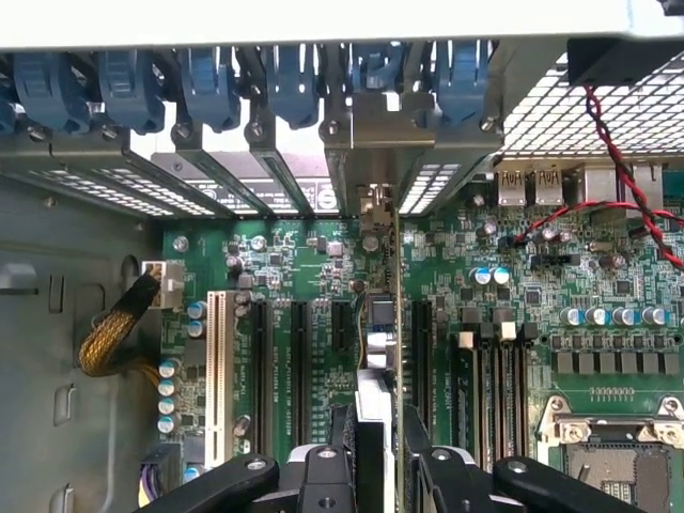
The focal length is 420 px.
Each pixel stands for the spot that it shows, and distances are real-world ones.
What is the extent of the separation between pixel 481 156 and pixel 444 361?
12.6cm

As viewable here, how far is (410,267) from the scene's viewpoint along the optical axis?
219 mm

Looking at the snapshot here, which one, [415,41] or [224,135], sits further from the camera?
[224,135]

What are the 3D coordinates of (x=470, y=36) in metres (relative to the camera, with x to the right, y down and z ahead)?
(0.022, -0.038, 0.071)

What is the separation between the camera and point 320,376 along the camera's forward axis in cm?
21.7

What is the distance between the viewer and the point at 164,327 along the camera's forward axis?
8.66 inches

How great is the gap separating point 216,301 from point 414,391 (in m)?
0.109

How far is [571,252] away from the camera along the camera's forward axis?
0.215 m

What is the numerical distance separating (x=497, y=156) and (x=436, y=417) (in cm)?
13.0

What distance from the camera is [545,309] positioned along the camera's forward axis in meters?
0.214

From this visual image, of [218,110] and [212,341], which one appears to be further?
[212,341]

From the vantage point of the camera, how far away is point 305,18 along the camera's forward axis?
0.233 ft

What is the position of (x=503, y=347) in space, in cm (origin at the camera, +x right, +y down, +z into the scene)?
(8.0, 4.3, 20.7)

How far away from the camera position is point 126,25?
72 mm

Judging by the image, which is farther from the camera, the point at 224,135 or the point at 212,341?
the point at 212,341

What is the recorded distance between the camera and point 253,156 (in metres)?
0.121

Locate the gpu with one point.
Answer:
[399, 309]

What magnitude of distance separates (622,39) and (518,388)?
17.4 cm
